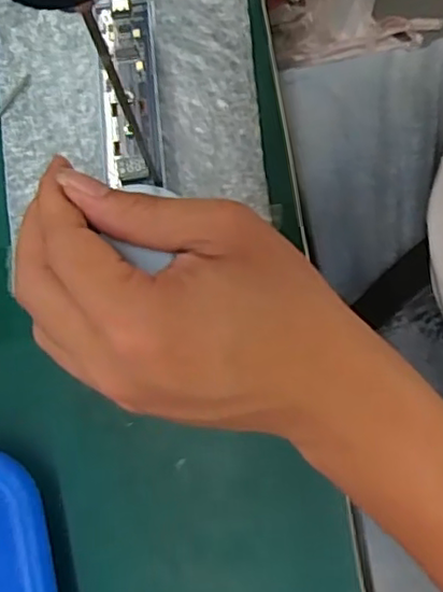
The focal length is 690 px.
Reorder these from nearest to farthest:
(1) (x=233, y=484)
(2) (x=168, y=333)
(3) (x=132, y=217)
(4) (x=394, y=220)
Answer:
(2) (x=168, y=333), (3) (x=132, y=217), (1) (x=233, y=484), (4) (x=394, y=220)

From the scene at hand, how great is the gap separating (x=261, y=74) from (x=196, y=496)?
0.634ft

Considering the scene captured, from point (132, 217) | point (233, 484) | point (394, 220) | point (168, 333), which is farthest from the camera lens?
point (394, 220)

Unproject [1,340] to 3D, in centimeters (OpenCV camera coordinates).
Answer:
(-10.1, 2.0, 31.1)

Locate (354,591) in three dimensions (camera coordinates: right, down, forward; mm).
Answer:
(55, 123, 299)

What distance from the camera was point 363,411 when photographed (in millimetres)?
235

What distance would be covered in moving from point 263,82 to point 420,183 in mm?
180

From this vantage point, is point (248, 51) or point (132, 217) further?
point (248, 51)

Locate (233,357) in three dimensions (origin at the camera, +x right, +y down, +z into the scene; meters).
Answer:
(0.004, 0.019, 0.219)

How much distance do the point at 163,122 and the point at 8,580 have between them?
0.700 ft

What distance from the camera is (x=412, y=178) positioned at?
0.457 m

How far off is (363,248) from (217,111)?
183 mm

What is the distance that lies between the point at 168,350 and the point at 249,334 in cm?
2.6

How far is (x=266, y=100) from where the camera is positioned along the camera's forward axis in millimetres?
318

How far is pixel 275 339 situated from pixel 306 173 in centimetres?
27.4

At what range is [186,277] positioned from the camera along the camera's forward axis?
22.0 centimetres

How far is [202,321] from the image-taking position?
21.2 cm

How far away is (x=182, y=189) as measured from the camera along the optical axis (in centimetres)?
31.5

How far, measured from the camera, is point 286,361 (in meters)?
0.224

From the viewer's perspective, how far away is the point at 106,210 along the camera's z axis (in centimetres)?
23.6

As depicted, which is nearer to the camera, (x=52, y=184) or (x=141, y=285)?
(x=141, y=285)

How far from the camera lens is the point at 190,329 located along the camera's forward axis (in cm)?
21.2
